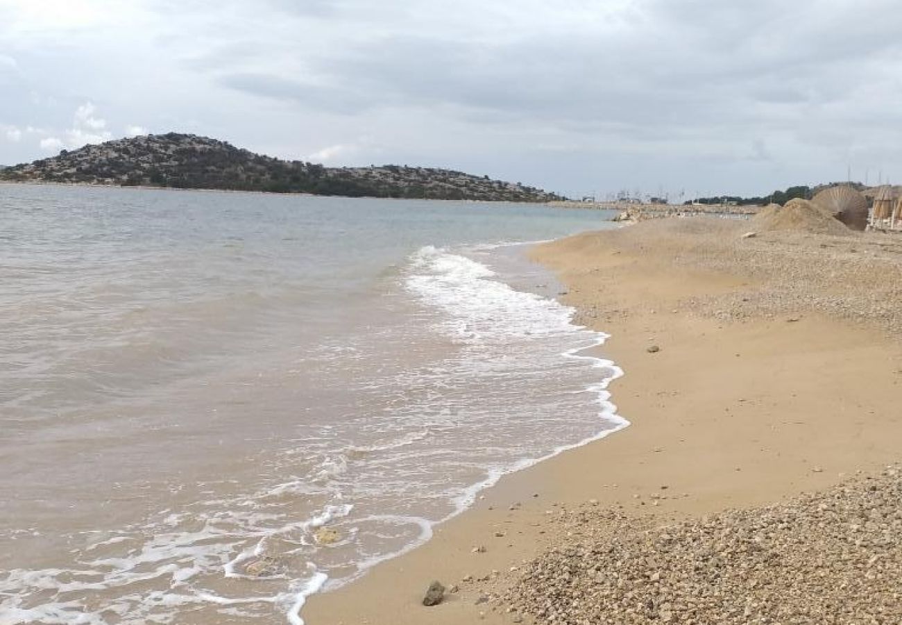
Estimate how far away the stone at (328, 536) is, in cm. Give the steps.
Opposite edges: (313, 535), (340, 535)
True size: about 18.2 cm
Apparent size = 340 - 313 = 27 px
Focal length: about 740 px
Distance = focal length * true size / apparent size = 740 * 18.2 / 27 = 498.8 cm
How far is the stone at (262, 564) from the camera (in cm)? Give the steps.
Opposite edges: (243, 566), (280, 566)
True size: about 22.0 cm
Apparent size = 280 - 243 = 37 px
Distance = focal length * true size / apparent size = 740 * 22.0 / 37 = 440.0 cm
